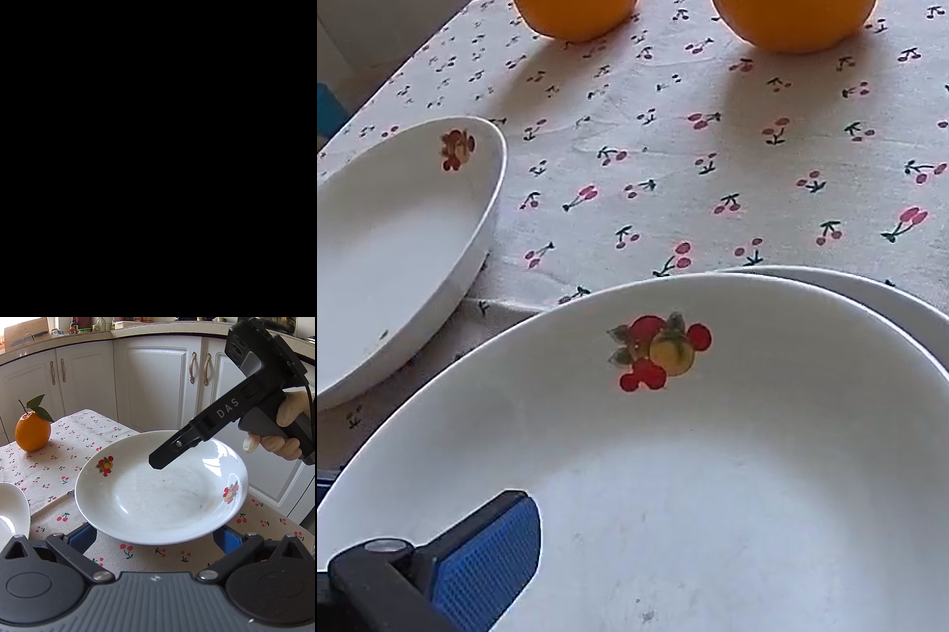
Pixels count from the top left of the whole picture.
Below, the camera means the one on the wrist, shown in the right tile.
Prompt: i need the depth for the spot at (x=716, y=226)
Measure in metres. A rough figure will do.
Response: 0.30 m

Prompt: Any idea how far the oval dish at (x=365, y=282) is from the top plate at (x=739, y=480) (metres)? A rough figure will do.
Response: 0.28 m

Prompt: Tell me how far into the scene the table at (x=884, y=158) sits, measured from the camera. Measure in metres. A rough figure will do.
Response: 0.28 m

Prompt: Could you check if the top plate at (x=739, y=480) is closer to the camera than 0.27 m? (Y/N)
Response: Y

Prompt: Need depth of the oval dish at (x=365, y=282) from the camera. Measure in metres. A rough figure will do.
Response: 0.39 m

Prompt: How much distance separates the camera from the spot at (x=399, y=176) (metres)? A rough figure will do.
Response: 0.41 m

